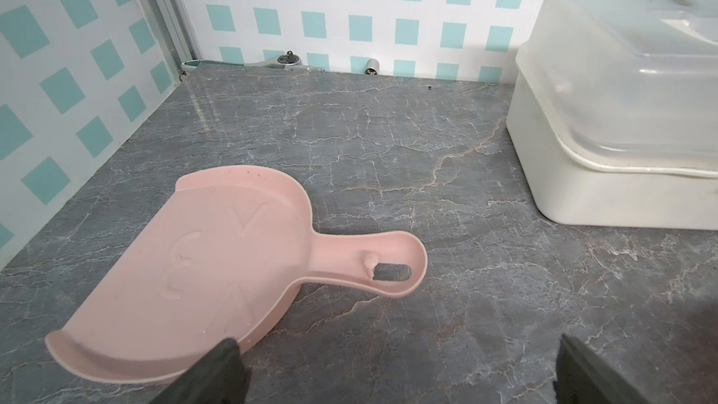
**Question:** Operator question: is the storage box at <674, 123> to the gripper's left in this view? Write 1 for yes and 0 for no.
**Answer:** 0

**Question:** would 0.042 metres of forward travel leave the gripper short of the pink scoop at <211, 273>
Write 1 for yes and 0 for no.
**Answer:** 1

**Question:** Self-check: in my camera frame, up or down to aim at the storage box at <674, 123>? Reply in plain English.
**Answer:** Direction: up.

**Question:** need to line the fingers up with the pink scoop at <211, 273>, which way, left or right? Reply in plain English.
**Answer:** Hmm, left.

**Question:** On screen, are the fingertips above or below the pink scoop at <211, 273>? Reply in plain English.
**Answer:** The fingertips appear below the pink scoop at <211, 273> in the photo.

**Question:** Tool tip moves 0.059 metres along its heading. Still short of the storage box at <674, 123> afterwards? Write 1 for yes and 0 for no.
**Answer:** 1

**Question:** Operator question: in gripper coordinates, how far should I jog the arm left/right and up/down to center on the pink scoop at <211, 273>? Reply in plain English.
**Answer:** The gripper should go 0.117 metres left and 0.054 metres down.

